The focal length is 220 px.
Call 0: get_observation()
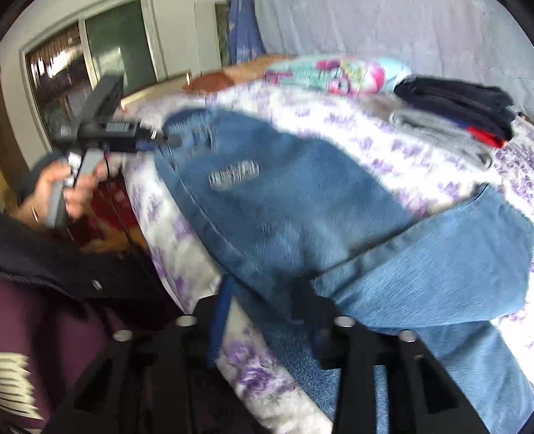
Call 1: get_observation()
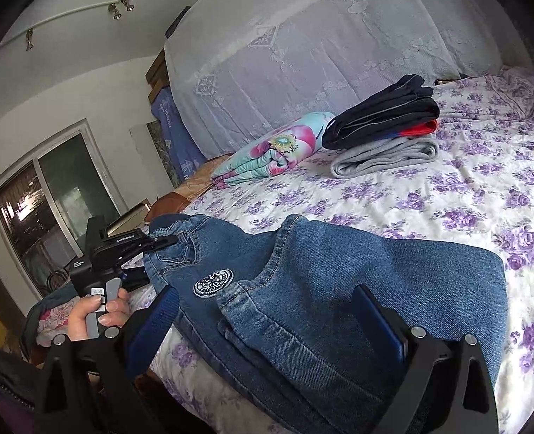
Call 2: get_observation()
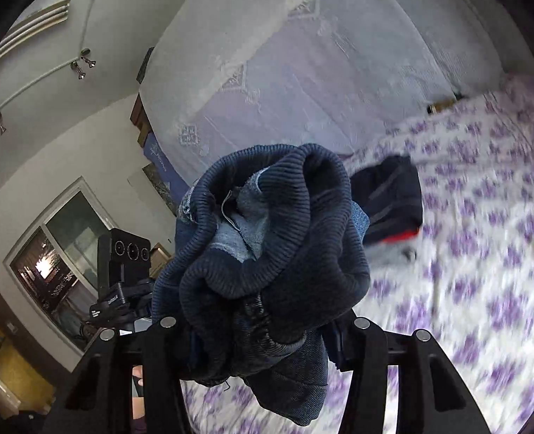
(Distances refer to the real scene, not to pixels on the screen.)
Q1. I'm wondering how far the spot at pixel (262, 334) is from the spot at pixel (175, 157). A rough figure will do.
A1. Roughly 143 centimeters.

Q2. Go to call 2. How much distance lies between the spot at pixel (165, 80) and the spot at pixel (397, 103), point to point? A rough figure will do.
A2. Roughly 122 centimeters.

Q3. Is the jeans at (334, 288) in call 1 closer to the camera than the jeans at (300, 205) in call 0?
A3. Yep.

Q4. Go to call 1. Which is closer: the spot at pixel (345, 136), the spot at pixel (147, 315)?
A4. The spot at pixel (147, 315).

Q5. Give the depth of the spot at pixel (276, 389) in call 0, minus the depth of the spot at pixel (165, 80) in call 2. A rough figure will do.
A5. -89 centimeters.

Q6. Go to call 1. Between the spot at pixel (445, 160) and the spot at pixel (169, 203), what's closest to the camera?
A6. The spot at pixel (445, 160).

